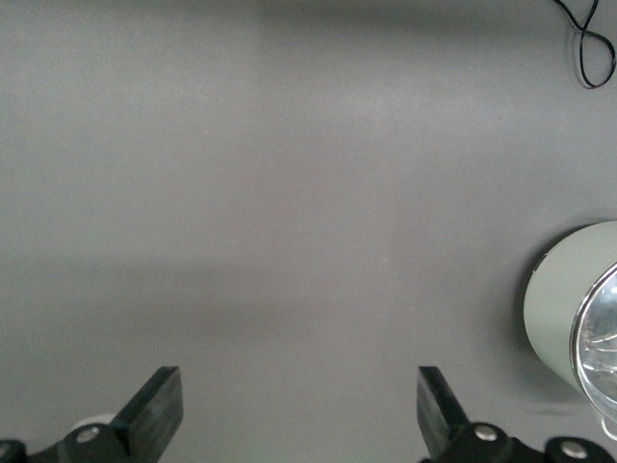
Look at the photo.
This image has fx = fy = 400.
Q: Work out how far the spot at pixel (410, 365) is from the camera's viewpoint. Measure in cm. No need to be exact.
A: 61 centimeters
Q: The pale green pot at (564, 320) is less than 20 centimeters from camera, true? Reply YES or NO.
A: NO
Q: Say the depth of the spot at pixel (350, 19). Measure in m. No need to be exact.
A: 0.53 meters
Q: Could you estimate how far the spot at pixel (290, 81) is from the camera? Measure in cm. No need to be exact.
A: 54 centimeters
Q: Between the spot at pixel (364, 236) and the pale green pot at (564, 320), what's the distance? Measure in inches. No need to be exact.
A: 11 inches
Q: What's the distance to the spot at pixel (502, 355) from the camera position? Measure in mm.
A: 609 millimeters
